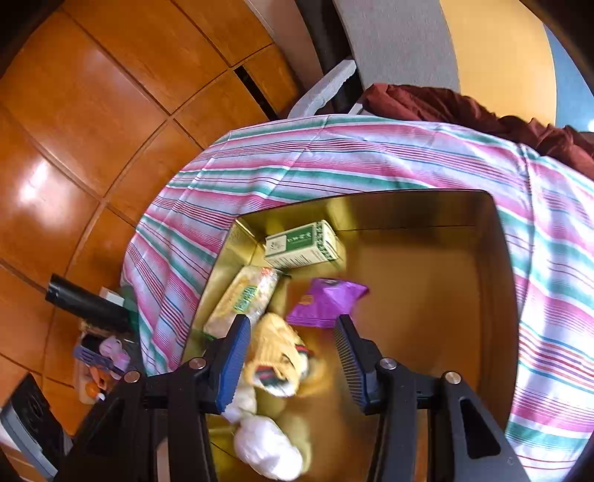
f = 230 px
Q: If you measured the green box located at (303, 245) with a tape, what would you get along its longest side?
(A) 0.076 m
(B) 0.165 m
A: (A) 0.076 m
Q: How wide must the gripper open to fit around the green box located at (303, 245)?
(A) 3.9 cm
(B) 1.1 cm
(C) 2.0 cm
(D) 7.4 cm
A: (A) 3.9 cm
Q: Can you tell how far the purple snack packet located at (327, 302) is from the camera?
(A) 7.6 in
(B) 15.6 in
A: (A) 7.6 in
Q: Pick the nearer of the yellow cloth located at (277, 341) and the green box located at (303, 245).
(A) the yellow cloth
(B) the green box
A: (A) the yellow cloth
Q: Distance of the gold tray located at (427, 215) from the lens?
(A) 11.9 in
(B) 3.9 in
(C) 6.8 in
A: (C) 6.8 in
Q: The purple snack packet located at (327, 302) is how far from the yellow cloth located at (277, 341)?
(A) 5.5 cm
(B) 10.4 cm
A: (A) 5.5 cm
